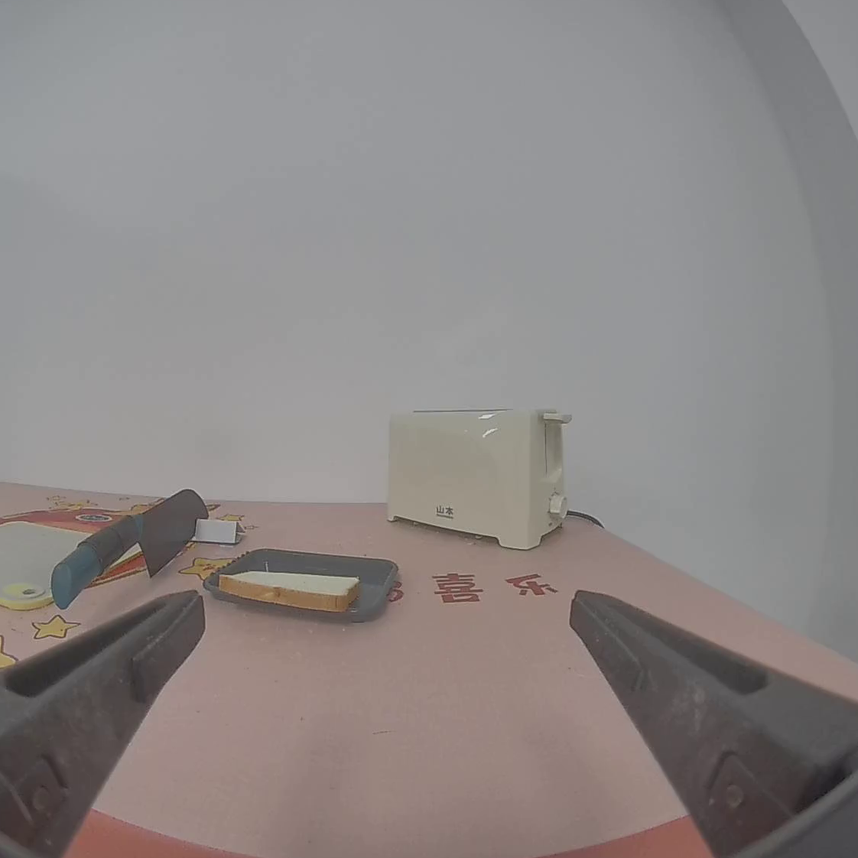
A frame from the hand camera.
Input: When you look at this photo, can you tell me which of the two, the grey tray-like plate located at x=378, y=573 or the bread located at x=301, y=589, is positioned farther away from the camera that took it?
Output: the grey tray-like plate
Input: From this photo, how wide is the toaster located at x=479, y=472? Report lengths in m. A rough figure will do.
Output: 0.15 meters
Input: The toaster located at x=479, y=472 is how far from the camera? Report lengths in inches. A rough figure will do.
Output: 18 inches
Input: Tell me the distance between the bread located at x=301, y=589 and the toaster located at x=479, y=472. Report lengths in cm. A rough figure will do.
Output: 26 centimeters
